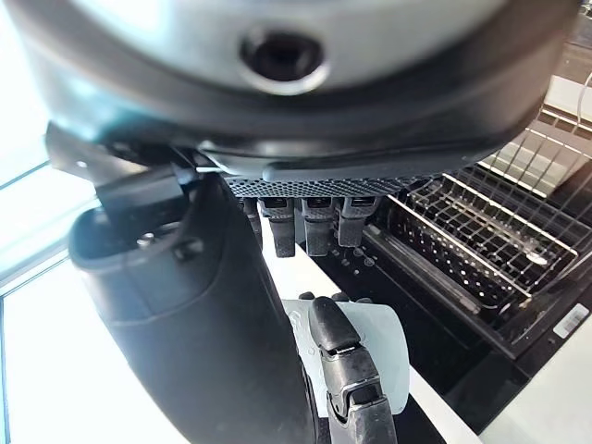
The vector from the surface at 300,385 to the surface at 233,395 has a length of 2.4 centimetres.
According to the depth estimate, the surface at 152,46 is 3.9 centimetres from the camera.
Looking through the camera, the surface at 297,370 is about 8.6 centimetres away.
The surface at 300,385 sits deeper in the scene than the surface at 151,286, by 3.3 centimetres.
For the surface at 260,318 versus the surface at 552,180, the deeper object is the surface at 552,180.
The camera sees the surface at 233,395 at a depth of 7.0 centimetres.
